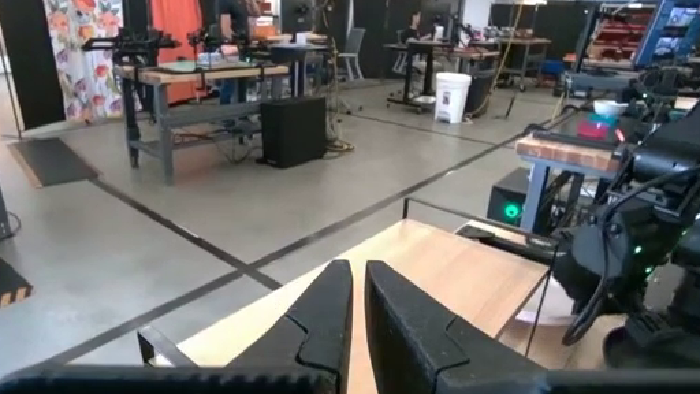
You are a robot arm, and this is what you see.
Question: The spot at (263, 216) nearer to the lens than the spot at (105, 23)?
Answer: yes

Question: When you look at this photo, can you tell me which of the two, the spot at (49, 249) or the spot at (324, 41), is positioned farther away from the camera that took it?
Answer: the spot at (324, 41)

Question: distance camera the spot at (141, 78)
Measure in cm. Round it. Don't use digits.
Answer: three hundred twenty-three centimetres

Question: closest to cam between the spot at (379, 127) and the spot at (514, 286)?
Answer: the spot at (514, 286)

